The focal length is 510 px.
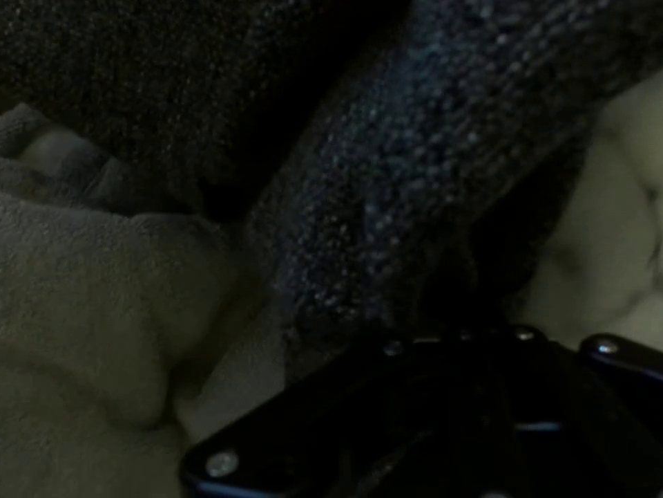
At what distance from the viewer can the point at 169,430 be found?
273mm

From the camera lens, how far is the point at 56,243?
0.230 metres

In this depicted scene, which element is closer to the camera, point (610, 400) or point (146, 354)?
point (610, 400)

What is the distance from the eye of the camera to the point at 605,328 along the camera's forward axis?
0.165 meters

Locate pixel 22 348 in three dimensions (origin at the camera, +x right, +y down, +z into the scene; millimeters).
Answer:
(-128, 41, 223)

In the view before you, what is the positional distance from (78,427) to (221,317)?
0.251 ft

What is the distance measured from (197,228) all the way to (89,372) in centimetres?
8.0

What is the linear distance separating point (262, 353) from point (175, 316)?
0.159 ft

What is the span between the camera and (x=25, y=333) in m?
0.223

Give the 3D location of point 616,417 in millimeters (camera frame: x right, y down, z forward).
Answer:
(50, 30, 86)

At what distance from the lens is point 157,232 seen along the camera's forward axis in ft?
0.792

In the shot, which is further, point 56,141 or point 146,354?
point 56,141

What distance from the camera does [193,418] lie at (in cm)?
27.3

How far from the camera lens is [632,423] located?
8.4cm

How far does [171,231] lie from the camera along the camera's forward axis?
0.799ft

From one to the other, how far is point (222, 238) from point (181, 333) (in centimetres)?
5.0

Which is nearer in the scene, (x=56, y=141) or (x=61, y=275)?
(x=61, y=275)

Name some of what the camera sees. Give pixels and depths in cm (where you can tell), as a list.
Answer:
- light grey plush cloth (68, 298): 23.0 cm
- dark grey towel (373, 200)
